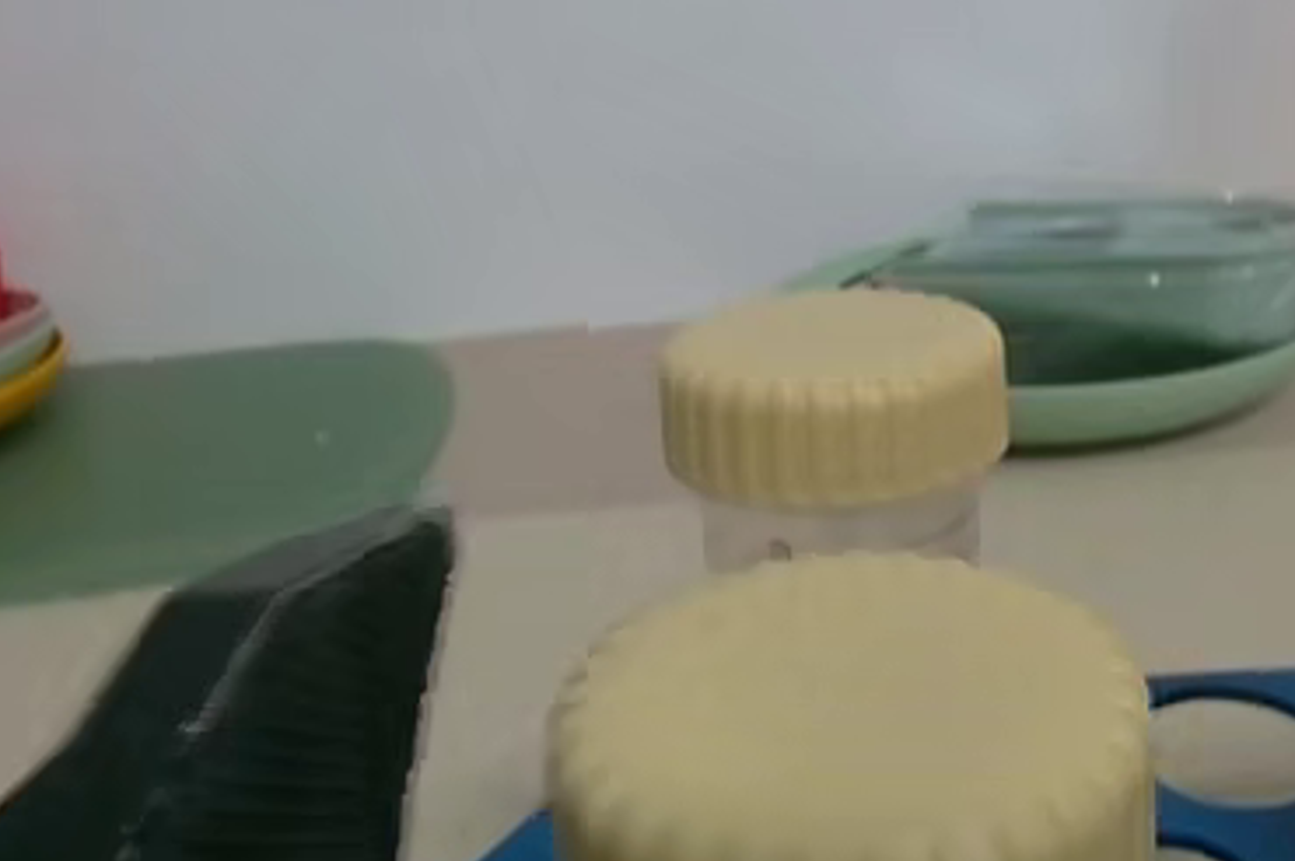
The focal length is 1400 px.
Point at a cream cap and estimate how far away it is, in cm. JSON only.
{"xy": [855, 782], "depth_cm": 7.0}
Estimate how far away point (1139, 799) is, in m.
0.075
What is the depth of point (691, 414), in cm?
13.2
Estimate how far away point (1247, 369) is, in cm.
40.7
